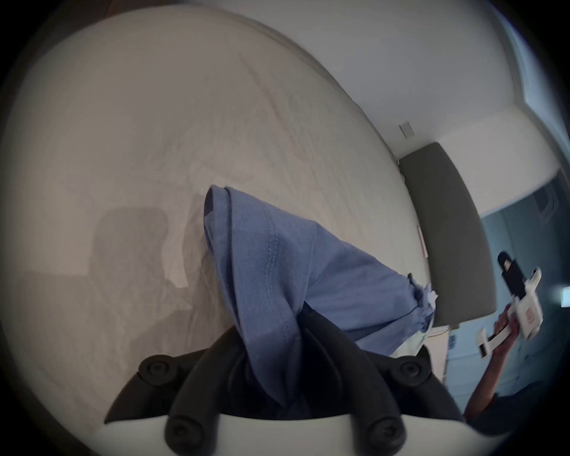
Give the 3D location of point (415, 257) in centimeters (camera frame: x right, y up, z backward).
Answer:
(57.1, -12.8, -59.0)

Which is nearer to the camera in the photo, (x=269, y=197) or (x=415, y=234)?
(x=269, y=197)

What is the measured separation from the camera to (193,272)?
94mm

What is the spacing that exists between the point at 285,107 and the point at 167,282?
287mm

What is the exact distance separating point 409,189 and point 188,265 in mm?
1612

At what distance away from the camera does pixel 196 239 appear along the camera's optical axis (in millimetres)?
101

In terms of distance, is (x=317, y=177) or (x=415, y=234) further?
(x=415, y=234)

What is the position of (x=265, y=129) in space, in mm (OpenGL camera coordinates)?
(-24, 119, -180)

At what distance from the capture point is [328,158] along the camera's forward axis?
267 mm

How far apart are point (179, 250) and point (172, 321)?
45 mm

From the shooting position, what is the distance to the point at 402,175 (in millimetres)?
1197

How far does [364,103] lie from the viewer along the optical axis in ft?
3.155

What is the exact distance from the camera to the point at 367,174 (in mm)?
395

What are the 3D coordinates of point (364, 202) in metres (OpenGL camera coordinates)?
(0.157, 0.052, -0.311)

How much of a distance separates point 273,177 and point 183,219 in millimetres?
98

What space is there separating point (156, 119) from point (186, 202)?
8.7 cm

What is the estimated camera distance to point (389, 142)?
4.036ft

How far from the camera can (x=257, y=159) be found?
0.157 m

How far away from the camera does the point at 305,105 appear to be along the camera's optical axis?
0.295 m

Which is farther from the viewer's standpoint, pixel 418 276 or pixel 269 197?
pixel 418 276

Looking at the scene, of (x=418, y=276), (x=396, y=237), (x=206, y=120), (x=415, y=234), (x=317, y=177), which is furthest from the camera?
(x=415, y=234)

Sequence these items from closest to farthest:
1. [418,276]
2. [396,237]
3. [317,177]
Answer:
[317,177] < [396,237] < [418,276]

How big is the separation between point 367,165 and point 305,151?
31.5 centimetres
